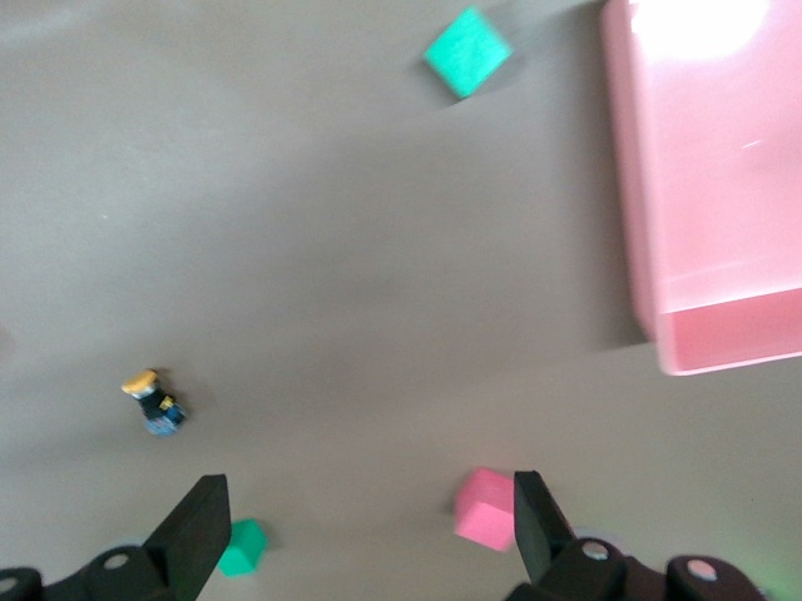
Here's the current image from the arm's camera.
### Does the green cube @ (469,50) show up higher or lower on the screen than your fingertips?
Higher.

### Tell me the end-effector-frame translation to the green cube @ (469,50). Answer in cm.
6.5 cm to the right, 23.4 cm up and 25.0 cm forward.

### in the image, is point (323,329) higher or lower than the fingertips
Higher.

